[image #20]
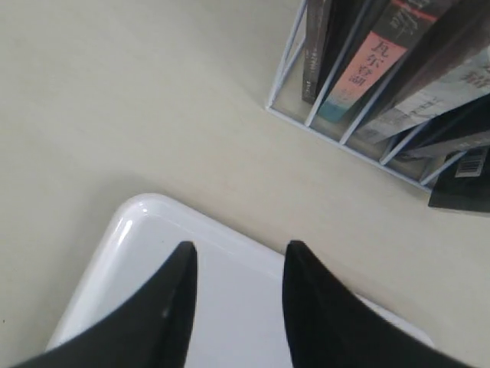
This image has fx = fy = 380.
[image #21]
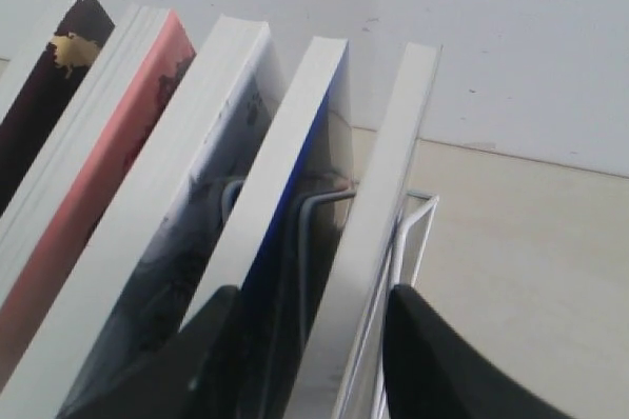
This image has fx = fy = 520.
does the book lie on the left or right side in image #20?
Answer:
right
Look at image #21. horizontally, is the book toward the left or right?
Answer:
left
